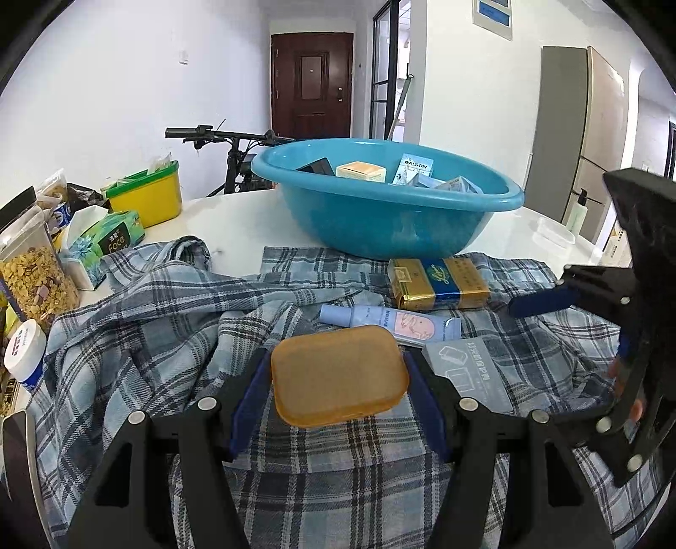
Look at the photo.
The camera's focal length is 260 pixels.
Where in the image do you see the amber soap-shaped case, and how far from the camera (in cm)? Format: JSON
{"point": [338, 374], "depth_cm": 10}
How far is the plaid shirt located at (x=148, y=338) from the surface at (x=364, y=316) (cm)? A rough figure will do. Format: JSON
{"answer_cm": 17}
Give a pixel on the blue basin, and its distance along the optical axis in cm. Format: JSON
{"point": [380, 220], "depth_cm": 21}
